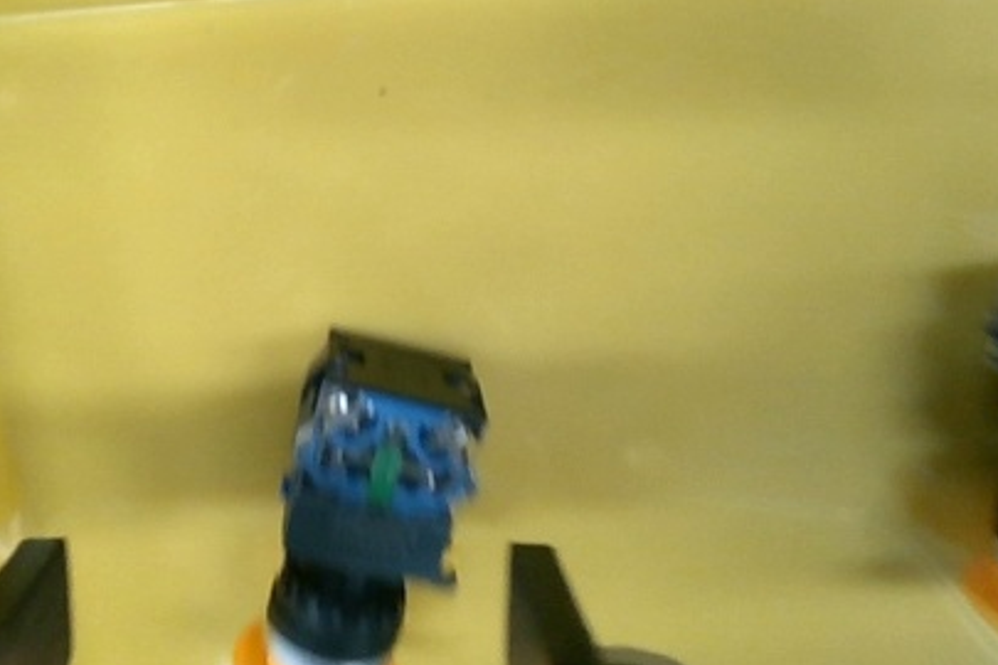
Vertical direction from the gripper axis to the tray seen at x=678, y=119 in wrist view - up
sideways move to the tray - right: 0.078 m
fingertip plane to the tray - 0.043 m
